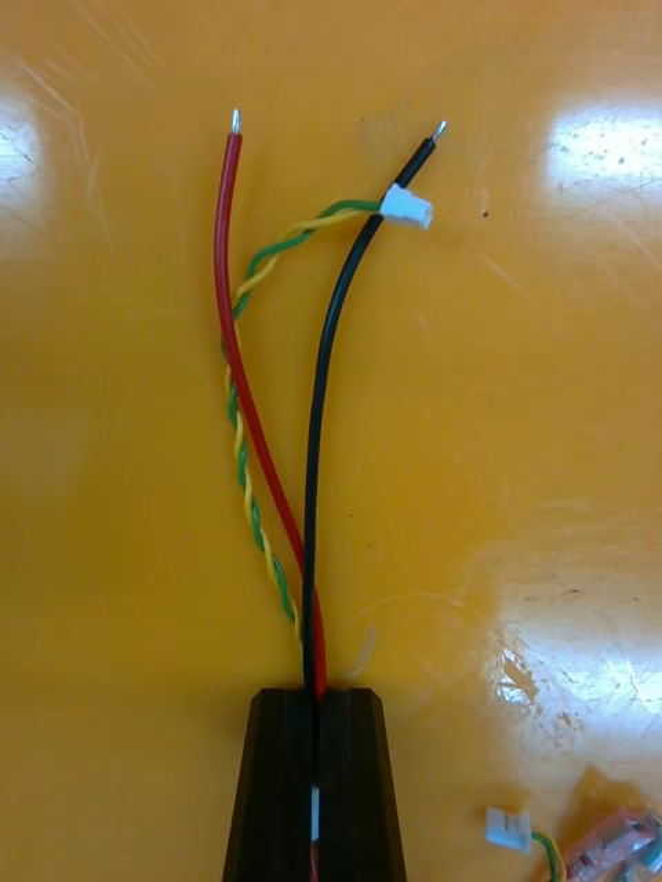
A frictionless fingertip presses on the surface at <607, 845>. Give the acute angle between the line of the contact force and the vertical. 6°.
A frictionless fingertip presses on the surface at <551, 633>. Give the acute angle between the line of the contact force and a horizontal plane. 90°.
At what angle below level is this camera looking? 75°.
